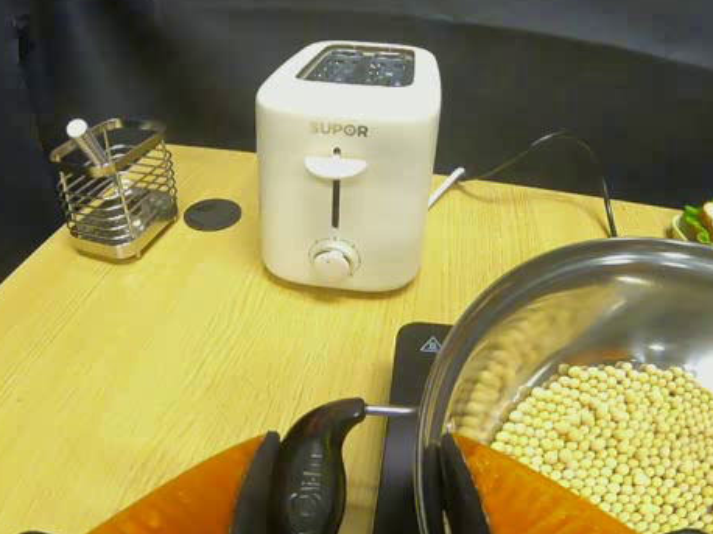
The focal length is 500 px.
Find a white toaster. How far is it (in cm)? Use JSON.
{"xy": [347, 106], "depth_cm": 27.7}
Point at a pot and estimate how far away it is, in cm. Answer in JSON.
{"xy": [651, 301], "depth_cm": 22.7}
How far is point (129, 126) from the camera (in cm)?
38.3
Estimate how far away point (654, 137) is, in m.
0.578
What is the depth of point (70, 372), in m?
0.259
